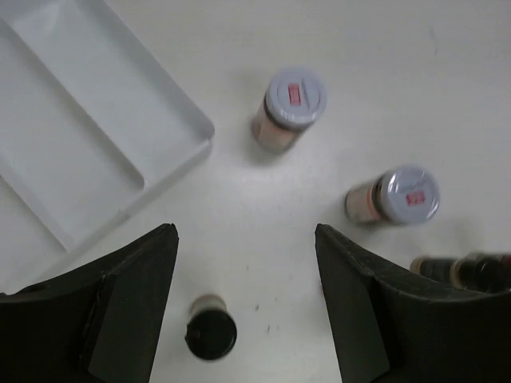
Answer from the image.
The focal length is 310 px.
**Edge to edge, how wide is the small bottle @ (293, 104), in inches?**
2.2 in

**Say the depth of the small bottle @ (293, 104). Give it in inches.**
12.1 in

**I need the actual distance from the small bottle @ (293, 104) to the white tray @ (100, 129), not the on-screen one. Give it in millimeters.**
223 mm

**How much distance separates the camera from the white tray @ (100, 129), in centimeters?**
35.8 cm

